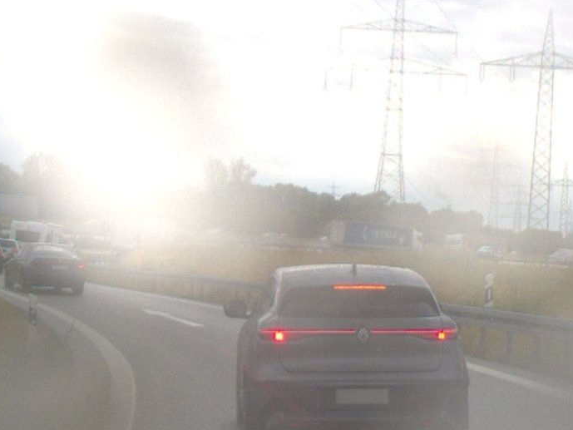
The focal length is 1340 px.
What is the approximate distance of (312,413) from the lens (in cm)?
951

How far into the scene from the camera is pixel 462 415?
375 inches

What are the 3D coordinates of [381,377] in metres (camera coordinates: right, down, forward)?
(0.67, 1.09, 9.45)

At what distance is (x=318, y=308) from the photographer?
9.49 metres

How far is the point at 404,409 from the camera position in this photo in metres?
9.44

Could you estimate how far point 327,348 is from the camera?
947 cm

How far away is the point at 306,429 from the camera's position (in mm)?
9430

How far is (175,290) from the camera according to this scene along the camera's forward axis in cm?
4874

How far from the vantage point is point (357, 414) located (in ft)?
31.1

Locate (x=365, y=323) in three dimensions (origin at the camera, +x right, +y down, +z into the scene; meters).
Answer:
(0.57, 0.74, 9.52)

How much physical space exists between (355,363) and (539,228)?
13.8 m

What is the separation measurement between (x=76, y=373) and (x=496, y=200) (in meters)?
8.01

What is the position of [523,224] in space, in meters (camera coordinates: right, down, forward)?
(4.05, 0.15, 22.73)

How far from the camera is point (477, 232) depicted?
22879 millimetres
